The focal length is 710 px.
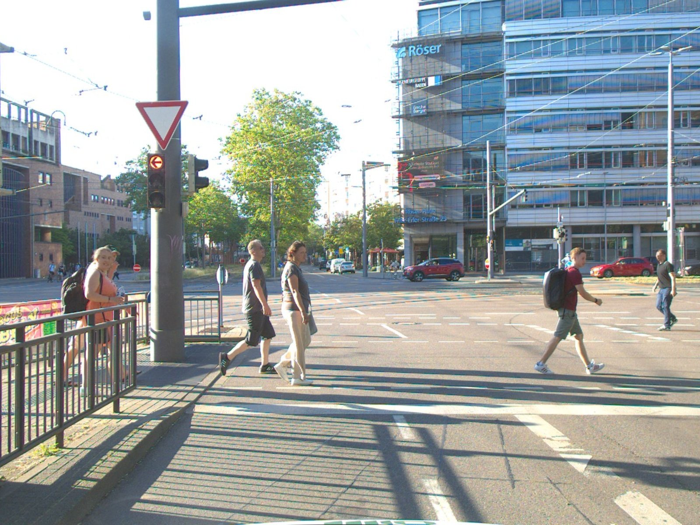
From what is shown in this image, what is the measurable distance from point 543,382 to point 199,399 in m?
4.38

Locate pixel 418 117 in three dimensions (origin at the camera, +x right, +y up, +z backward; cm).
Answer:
(661, 1333, -6821)

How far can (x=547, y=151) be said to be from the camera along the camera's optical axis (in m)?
63.9

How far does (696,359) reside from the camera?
37.7ft

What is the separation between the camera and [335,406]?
7634 mm

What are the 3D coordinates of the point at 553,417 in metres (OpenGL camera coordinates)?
(2.05, -1.48, -7.13)

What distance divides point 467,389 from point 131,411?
3967 millimetres

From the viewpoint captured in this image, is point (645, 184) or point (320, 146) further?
point (320, 146)

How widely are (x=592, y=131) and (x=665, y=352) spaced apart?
5518cm

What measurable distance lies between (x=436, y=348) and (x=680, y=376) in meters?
4.06

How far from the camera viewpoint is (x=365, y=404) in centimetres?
764

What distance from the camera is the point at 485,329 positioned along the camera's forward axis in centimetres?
1644

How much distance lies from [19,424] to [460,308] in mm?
18891

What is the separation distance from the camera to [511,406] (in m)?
7.62

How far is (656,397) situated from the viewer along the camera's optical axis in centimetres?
829

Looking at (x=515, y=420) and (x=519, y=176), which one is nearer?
(x=515, y=420)

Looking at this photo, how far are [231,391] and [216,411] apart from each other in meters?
1.11

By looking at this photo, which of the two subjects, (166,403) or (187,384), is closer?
(166,403)

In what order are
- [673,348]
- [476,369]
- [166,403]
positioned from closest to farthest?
1. [166,403]
2. [476,369]
3. [673,348]

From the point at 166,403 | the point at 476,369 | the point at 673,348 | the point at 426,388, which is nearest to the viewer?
the point at 166,403

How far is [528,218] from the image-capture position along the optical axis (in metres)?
64.2

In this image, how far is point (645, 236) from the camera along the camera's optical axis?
64.7m

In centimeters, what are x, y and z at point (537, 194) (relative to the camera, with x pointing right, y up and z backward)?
(1697, 589, -6414)
